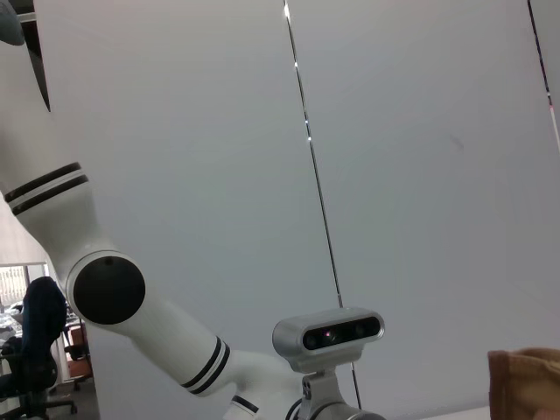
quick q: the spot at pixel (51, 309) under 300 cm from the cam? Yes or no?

No

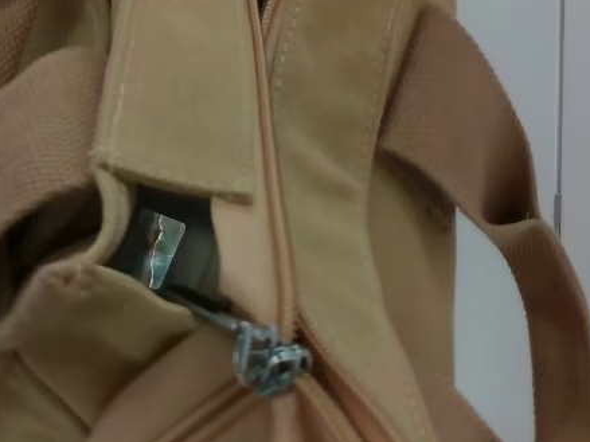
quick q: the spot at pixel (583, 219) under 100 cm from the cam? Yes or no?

Yes

